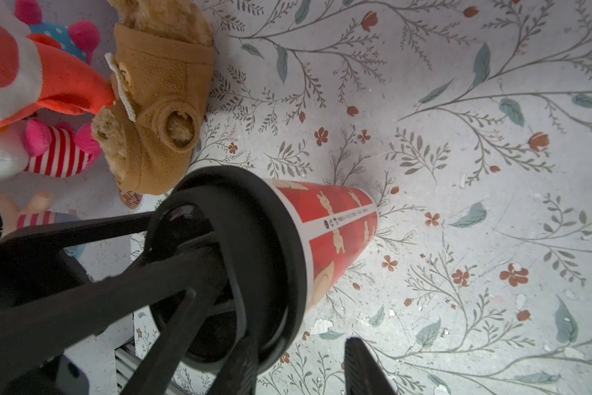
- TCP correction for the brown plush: Left by 15.0 centimeters; up by 11.0 centimeters
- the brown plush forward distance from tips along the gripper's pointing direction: 26.4 centimeters
